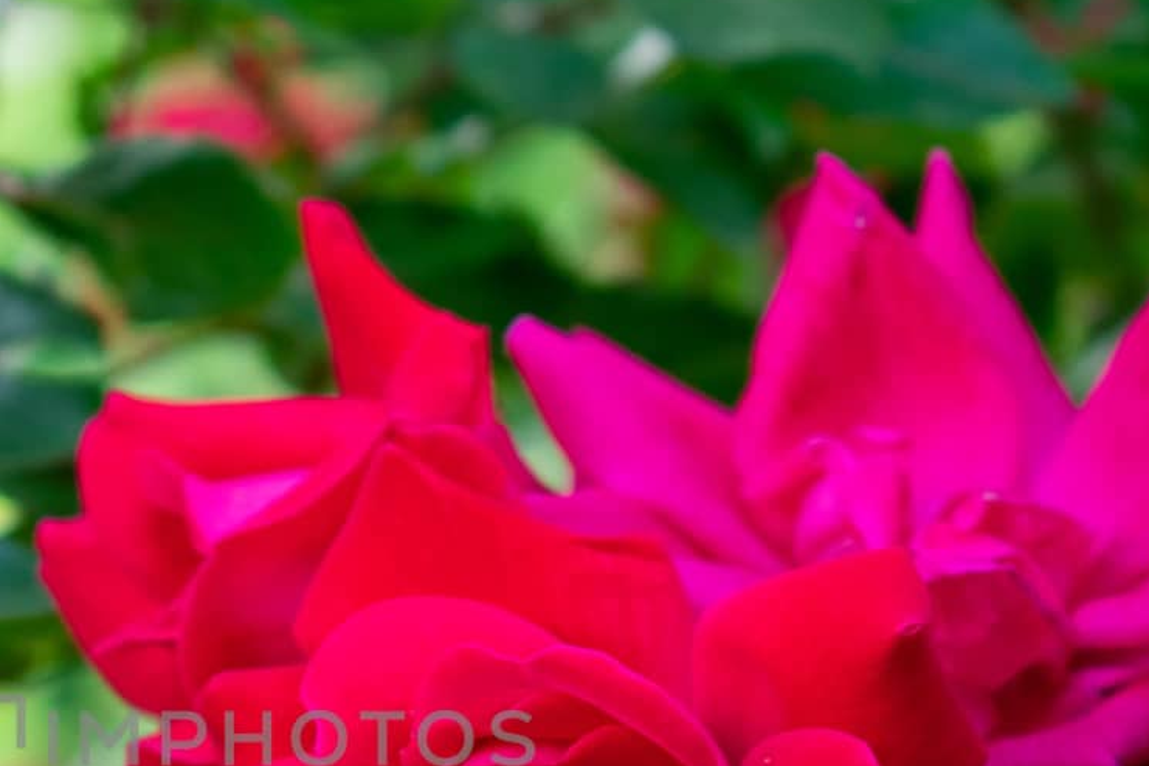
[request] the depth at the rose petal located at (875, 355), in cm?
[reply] 39.8 centimeters
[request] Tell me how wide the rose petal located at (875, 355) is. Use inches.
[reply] 1.4 inches
